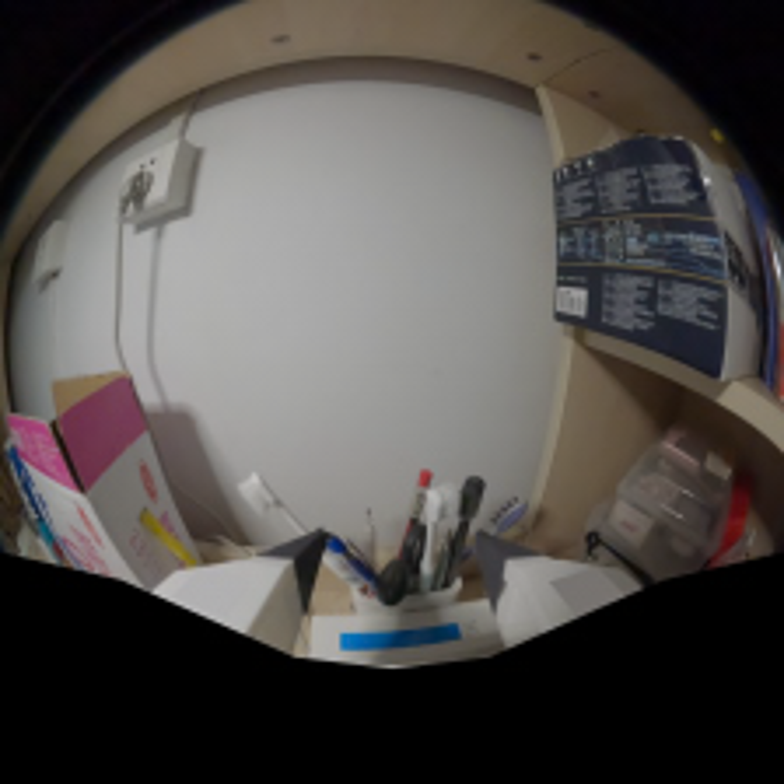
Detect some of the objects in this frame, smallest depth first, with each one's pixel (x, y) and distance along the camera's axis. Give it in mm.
- white toothbrush: [432, 516]; 153 mm
- pen: [474, 488]; 164 mm
- pen: [334, 554]; 180 mm
- white pen holder: [428, 600]; 204 mm

